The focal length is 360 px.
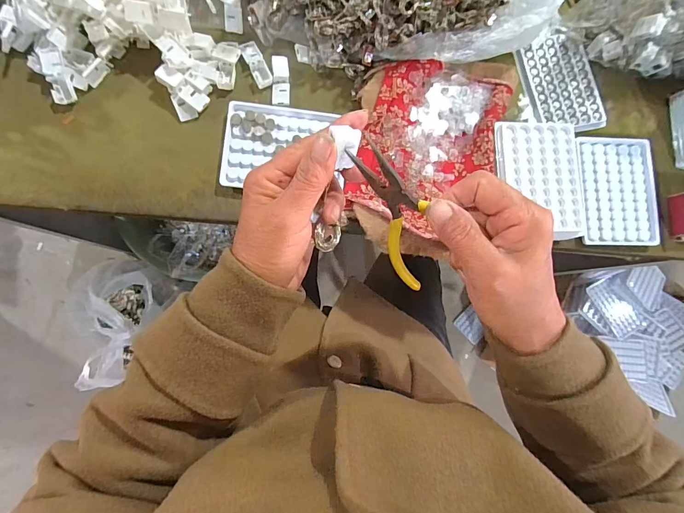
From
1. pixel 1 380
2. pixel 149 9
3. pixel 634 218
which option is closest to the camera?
pixel 149 9

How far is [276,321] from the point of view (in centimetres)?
26.5

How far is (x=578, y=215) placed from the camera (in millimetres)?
389

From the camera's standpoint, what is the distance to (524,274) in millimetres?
216

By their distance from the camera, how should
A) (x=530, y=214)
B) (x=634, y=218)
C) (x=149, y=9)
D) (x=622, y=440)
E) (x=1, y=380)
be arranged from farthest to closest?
(x=1, y=380) > (x=634, y=218) > (x=149, y=9) > (x=622, y=440) > (x=530, y=214)

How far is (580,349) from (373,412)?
14.3cm

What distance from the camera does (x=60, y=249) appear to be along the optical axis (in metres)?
1.027

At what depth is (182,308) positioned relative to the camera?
249mm

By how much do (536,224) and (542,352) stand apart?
3.29 inches

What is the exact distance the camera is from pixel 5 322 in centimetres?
99.5

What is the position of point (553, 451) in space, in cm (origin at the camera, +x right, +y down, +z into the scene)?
(16.3, 15.0, 27.8)

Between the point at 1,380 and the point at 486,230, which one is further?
the point at 1,380

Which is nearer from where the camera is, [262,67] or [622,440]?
[622,440]

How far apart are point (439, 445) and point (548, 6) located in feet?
1.386

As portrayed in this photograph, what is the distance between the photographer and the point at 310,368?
380mm

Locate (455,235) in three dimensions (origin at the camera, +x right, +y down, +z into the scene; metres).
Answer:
(0.071, -0.013, 0.227)

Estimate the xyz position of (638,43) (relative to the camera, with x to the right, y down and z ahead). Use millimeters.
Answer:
(339, -244, 414)

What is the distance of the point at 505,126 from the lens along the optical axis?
394 millimetres

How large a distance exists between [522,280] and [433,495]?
0.451 feet

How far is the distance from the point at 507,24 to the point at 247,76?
0.280m

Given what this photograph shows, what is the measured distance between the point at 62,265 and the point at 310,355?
3.228ft

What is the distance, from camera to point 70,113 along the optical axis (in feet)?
1.250

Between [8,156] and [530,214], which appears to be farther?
[8,156]
